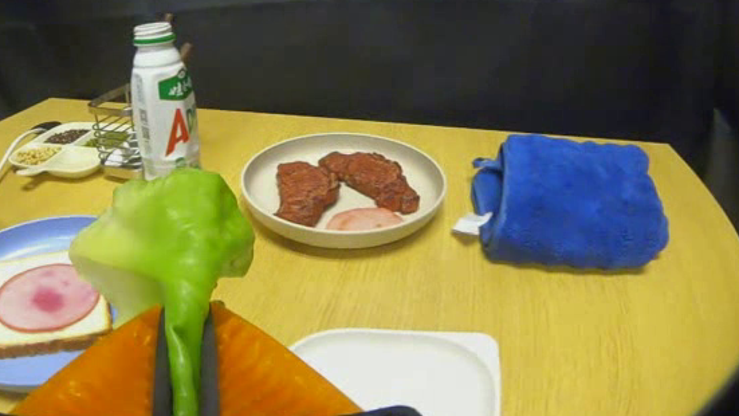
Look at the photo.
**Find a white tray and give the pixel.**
(412,376)

